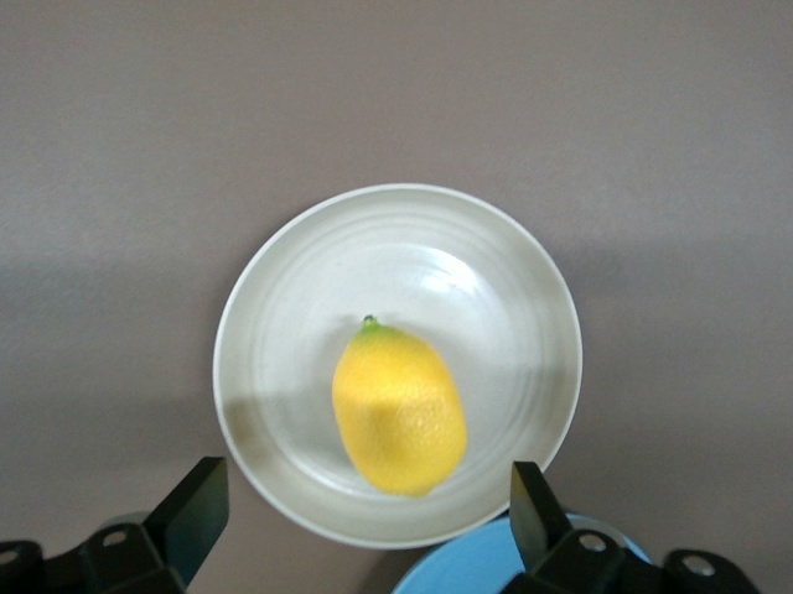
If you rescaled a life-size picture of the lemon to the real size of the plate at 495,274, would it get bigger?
yes
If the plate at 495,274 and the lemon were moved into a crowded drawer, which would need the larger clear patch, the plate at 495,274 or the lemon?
the plate
